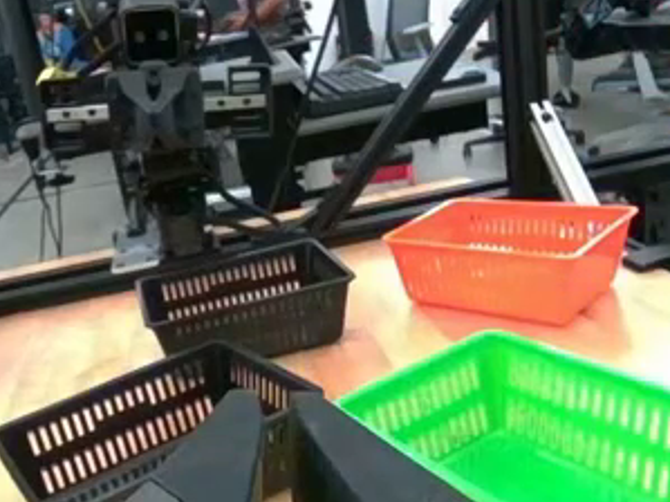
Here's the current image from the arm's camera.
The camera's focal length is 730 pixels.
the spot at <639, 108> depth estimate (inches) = 171
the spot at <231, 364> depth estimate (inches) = 18
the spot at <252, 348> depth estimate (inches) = 21
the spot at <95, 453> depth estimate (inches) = 16
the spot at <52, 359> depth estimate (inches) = 23
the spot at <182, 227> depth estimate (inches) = 29
